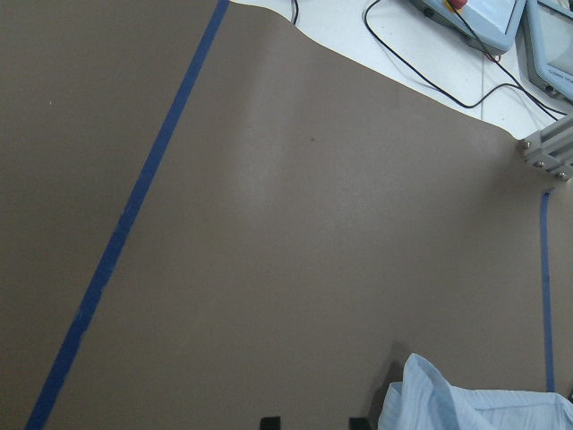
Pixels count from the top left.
direct distance the surface at (419, 241)–the surface at (509, 111) = 428 mm
camera range to the surface at (419, 241) = 386 mm
line length the surface at (274, 167) to the surface at (58, 131) = 167 mm
